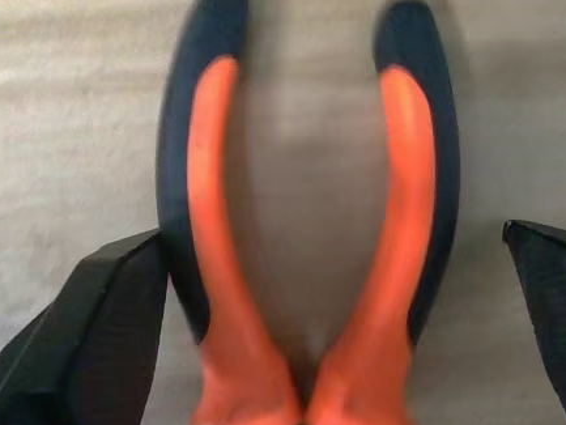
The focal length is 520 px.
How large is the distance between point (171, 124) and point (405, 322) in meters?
0.056

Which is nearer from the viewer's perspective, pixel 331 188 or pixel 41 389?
pixel 41 389

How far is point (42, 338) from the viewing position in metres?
0.066

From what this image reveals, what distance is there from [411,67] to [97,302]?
0.217 ft

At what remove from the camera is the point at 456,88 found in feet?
0.340

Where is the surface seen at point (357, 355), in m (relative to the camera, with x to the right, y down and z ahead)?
(0.014, 0.026, 0.096)

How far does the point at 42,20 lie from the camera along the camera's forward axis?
105 mm

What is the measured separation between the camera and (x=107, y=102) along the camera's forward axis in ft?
0.347

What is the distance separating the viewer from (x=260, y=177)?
0.343 feet

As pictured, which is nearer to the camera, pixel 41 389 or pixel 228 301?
pixel 41 389

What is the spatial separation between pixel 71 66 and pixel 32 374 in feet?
0.220

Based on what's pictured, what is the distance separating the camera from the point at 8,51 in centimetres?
10.5

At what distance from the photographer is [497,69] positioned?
10.4 centimetres

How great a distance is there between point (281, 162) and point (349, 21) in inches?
1.25

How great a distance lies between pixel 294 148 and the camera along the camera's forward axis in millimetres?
104

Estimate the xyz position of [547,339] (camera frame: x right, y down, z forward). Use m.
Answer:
(0.045, 0.022, 0.087)

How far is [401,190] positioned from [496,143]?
27 millimetres

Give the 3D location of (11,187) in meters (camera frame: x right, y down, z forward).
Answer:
(-0.056, -0.005, 0.108)

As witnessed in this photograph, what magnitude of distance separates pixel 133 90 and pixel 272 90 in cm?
2.8

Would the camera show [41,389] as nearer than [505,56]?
Yes

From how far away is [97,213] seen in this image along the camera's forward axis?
108mm
